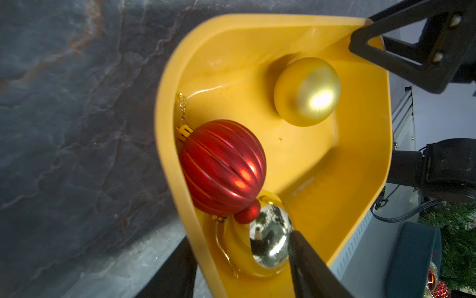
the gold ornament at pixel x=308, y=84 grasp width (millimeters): 55
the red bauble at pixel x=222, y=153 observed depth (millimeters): 85
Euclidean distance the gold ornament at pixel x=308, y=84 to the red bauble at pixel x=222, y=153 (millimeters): 94
